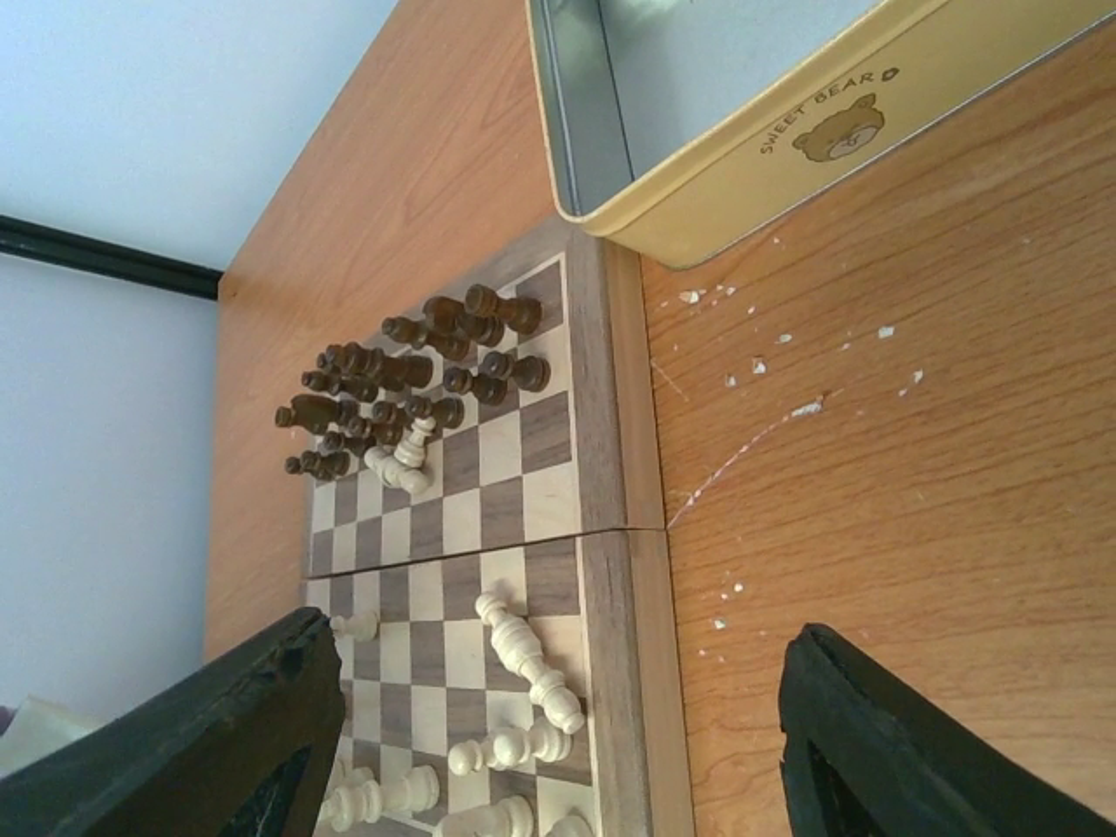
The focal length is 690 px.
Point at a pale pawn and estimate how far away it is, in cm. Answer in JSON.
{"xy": [517, 646], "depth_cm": 25.9}
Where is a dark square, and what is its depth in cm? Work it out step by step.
Position in the image: (501, 497)
Edge pixels: (501, 482), (503, 547)
Apparent size = √((503 − 501)² + (547 − 482)²) = 65 px
Physical size ≈ 2.8 cm
Depth = focal length × physical size ÷ apparent size = 690 × 2.8 ÷ 65 = 29.7 cm
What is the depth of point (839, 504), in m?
0.21
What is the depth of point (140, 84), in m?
0.60
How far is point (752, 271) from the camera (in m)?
0.25
